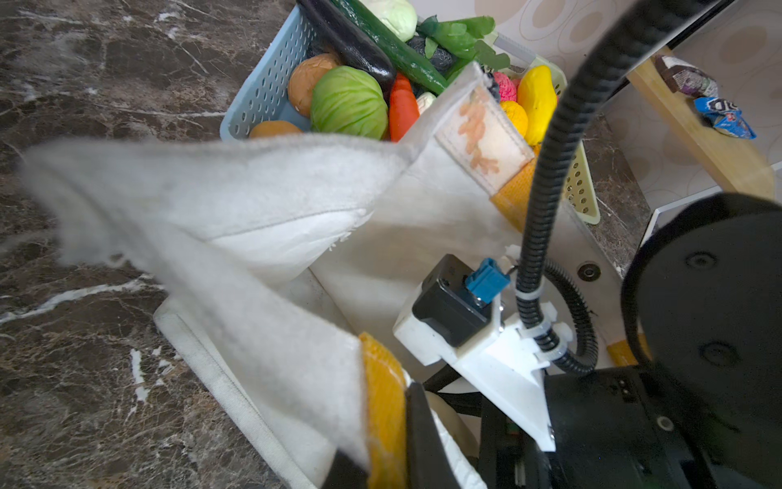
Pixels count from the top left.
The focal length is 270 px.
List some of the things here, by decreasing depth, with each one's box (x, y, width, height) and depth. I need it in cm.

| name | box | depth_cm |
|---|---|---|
| yellow bell pepper | [517, 66, 41, 80] | 41.7 |
| yellow plastic basket | [494, 34, 106, 191] | 40.7 |
| brown snack package | [653, 55, 65, 43] | 39.8 |
| green cucumber | [331, 0, 116, 95] | 33.9 |
| brown potato | [288, 53, 53, 64] | 32.0 |
| purple eggplant | [297, 0, 99, 100] | 30.3 |
| orange carrot | [389, 73, 31, 69] | 30.0 |
| blue plastic basket | [220, 6, 96, 135] | 27.6 |
| green cabbage | [310, 66, 78, 74] | 26.6 |

